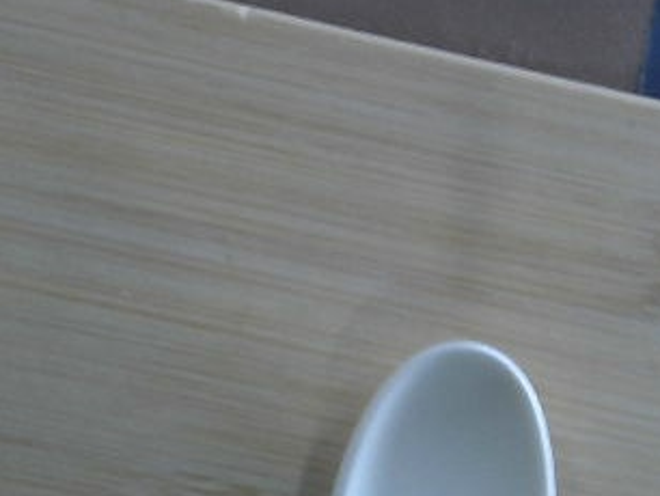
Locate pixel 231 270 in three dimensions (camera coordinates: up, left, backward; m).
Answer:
(-0.004, 0.015, -0.155)

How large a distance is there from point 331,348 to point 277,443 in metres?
0.017

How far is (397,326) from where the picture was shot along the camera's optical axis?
0.155 meters

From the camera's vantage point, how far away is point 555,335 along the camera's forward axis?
155 millimetres

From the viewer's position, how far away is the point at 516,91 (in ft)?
0.515

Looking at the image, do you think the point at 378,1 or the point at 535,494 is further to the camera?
the point at 378,1

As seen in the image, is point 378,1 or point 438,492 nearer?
point 438,492

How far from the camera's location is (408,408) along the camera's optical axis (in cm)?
15.0

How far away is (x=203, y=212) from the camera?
155 mm

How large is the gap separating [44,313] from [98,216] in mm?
17

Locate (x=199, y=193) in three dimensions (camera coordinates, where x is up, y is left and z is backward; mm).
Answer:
(8, 20, -156)

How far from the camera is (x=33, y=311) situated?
15.4 centimetres

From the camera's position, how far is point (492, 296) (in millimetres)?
155

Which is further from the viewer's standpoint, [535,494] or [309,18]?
[309,18]

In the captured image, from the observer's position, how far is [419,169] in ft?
0.513

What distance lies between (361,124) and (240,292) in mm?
32

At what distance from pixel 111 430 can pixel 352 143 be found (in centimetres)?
5.8

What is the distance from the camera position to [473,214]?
0.156 metres

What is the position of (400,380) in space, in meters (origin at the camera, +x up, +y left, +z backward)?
(-0.020, -0.011, -0.151)

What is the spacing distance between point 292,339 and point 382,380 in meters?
0.015
